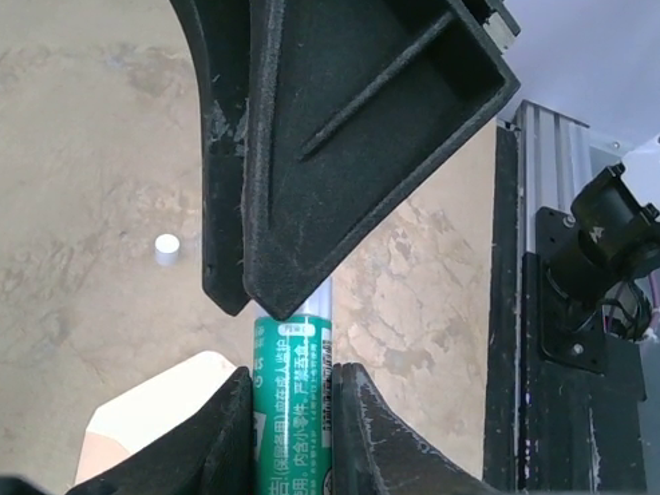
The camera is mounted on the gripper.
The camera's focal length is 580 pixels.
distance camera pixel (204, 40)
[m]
About 0.173 meters.
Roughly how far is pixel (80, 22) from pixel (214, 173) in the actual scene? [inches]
23.3 inches or so.
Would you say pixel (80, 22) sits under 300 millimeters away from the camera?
No
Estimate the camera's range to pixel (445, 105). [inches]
It's 5.7 inches away.
